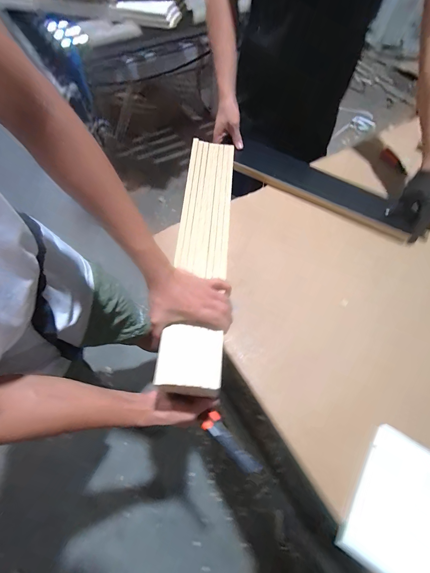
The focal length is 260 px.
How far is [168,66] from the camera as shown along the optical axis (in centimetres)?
218.2

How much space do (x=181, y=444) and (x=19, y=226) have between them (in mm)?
1124

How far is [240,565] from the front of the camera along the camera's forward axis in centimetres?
94.0

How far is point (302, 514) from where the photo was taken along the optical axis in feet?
3.11

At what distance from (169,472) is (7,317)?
3.504 feet

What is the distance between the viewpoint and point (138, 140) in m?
2.24

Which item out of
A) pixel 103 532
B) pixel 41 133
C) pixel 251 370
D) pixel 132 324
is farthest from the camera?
pixel 103 532

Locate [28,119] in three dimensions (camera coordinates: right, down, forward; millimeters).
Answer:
(-196, -173, 288)

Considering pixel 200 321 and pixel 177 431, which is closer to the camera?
pixel 200 321

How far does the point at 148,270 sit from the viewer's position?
408 mm

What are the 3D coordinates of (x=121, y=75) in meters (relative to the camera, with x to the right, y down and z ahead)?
(-0.606, -1.364, 1.804)

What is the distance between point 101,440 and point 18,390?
3.482 feet

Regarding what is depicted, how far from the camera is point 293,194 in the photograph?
2.455 feet

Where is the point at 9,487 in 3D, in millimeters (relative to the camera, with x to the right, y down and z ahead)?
(-946, 938, 1130)

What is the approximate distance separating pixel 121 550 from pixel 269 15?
2.09 meters

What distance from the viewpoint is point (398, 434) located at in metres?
0.42

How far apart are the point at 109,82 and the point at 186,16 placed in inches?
33.38

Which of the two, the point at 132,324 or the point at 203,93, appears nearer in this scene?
the point at 132,324

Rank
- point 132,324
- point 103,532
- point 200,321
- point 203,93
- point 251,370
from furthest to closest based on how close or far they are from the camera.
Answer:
1. point 203,93
2. point 103,532
3. point 132,324
4. point 251,370
5. point 200,321

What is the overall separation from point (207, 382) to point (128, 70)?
2.20 metres

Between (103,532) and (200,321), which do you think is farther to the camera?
(103,532)

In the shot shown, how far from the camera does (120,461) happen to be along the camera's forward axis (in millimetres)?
1106

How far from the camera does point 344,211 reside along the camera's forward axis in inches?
28.05
